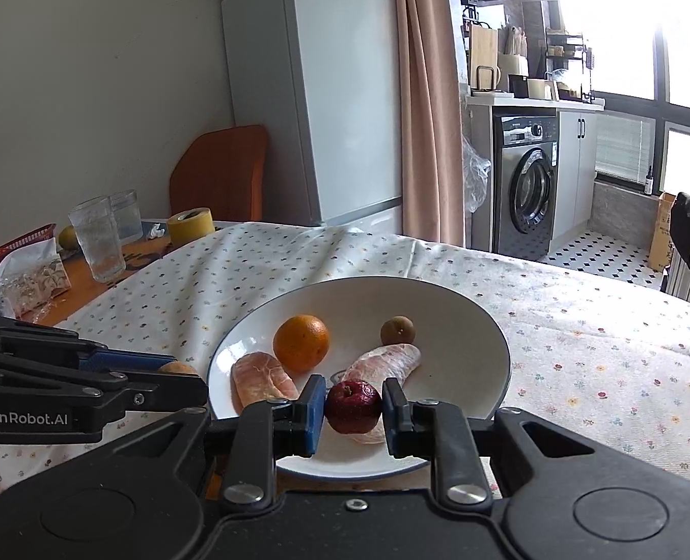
Prompt: What distance is the plate at <488, 345> from the camera at?
Response: The plate at <488, 345> has a depth from the camera of 25.2 centimeters.

Prompt: So how far away from us is point <183, 315> in this picture?
Response: From the viewpoint of this photo, point <183, 315> is 38.7 centimeters away.

Prompt: Not the pixel distance, the real one: how far is point <403, 211> from the small brown fruit at <397, 331>?
Response: The distance separating point <403, 211> and the small brown fruit at <397, 331> is roughly 103.5 centimeters.

Prompt: Measure point <664, 159> to the plate at <488, 345>, straight line.
Response: In the real scene, point <664, 159> and the plate at <488, 345> are separated by 262.6 centimeters, point to point.

Prompt: Okay, point <380, 221> versus the small brown fruit at <397, 331>: which one's closer to the camera?
Response: Looking at point <380, 221> and the small brown fruit at <397, 331>, the camera sits closer to the small brown fruit at <397, 331>.

Prompt: what's the real distance point <380, 221> to point <632, 445>
Response: Measured in 3D, the distance from point <380, 221> to point <632, 445> is 109.8 centimeters.

